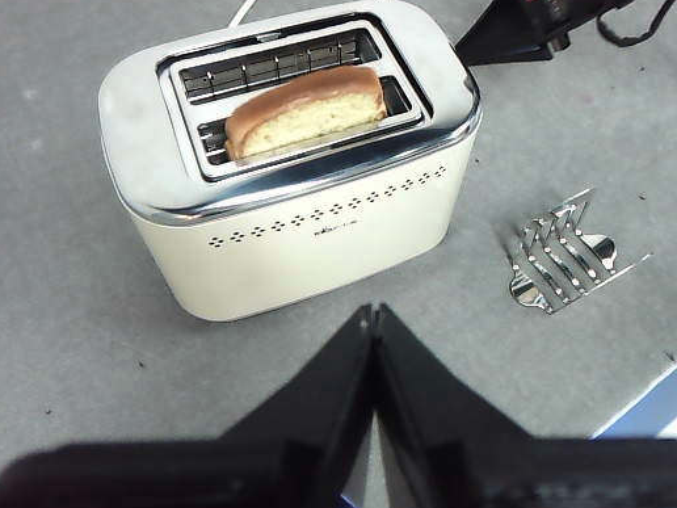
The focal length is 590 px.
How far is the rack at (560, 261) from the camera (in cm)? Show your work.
Actual size ≈ 8.8 cm
Opposite edges: (546, 211), (591, 293)
Size in pixels = √((591 − 546)² + (293 − 211)²) = 94 px
Depth = focal length × actual size / size in pixels = 590 × 8.8 / 94 = 55.2 cm
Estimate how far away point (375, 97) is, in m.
0.365
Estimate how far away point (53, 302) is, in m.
0.506
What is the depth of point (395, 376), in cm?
9.6
